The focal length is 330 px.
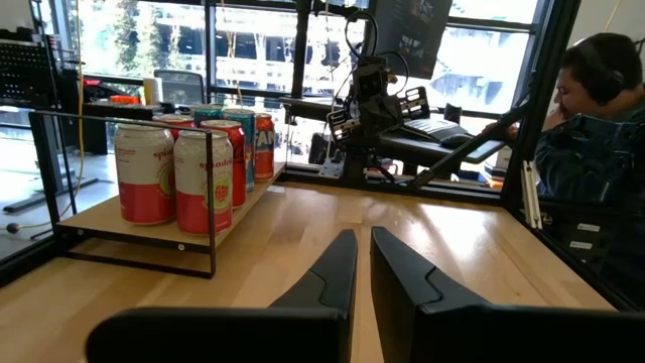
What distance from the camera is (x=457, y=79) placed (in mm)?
3395

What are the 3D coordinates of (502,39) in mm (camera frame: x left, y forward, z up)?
(-1776, 3242, 1454)

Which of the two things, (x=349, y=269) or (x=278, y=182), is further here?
(x=278, y=182)

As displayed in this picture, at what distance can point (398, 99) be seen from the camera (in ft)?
1.86

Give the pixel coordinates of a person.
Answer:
(591, 120)

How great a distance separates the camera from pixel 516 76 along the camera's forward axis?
3.31m

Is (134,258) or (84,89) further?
(84,89)

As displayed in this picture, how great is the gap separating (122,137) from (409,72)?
41.34 inches

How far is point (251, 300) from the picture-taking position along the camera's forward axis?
14.32 inches

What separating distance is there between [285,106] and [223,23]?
8.062 feet

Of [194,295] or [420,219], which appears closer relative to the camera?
[194,295]

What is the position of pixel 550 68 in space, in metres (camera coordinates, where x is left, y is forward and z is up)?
(-0.457, 0.654, 0.236)

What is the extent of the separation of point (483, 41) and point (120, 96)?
328.5 cm

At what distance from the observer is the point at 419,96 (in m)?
0.59

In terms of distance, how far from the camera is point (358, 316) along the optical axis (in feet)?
1.17

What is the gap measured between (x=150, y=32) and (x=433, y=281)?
3753 millimetres

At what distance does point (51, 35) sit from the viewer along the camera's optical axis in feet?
6.05

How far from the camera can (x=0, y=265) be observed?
1.146ft
